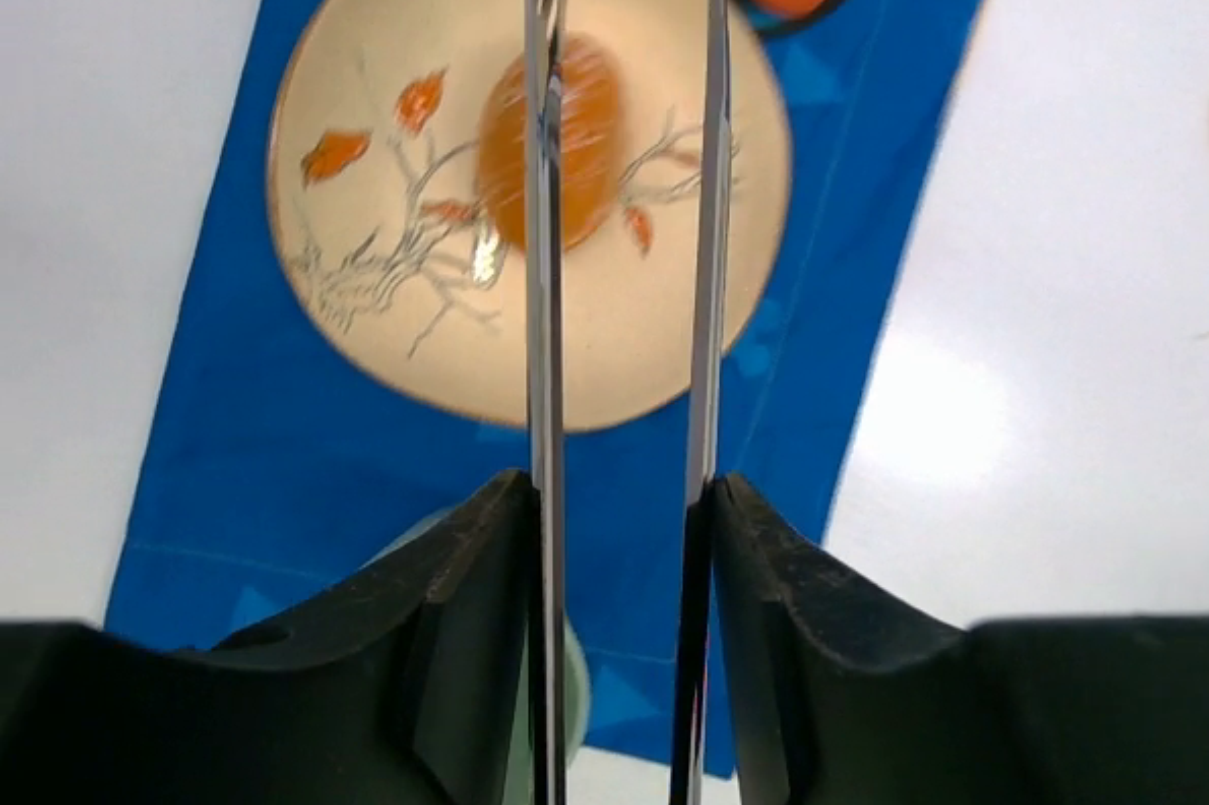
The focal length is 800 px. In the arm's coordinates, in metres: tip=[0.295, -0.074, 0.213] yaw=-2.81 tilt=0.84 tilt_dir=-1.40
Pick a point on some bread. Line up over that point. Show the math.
Bread: pixel (592, 133)
Spot straight below the gripper: (563, 414)
Offset right in the picture ≈ 0.013 m
Offset up in the picture ≈ 0.114 m
Picture right, in the arm's axes = (cos(yaw), sin(yaw)) = (cos(-2.81), sin(-2.81)) = (-0.946, -0.326)
Picture up, in the arm's axes = (-sin(yaw), cos(yaw)) = (0.326, -0.946)
Move = offset right × picture right + offset up × picture up = 0.013 × (-0.946, -0.326) + 0.114 × (0.326, -0.946) = (0.025, -0.112) m
Target = tip + move = (0.295, -0.074) + (0.025, -0.112) = (0.320, -0.186) m
Distance to move = √(0.025² + (-0.112)²) = 0.115 m
Already lined up (within 0.02 m)? 0.115 ≥ 0.02, so no
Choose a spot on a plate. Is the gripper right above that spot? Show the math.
Plate: pixel (409, 328)
Spot straight below the gripper: (563, 414)
Offset right in the picture ≈ -0.062 m
Offset up in the picture ≈ 0.035 m
Picture right, in the arm's axes = (cos(yaw), sin(yaw)) = (cos(-2.81), sin(-2.81)) = (-0.946, -0.326)
Picture up, in the arm's axes = (-sin(yaw), cos(yaw)) = (0.326, -0.946)
Move = offset right × picture right + offset up × picture up = -0.062 × (-0.946, -0.326) + 0.035 × (0.326, -0.946) = (0.070, -0.013) m
Target = tip + move = (0.295, -0.074) + (0.070, -0.013) = (0.365, -0.087) m
Distance to move = √(0.070² + (-0.013)²) = 0.071 m
Lined up (within 0.02 m)? 0.071 ≥ 0.02, so no
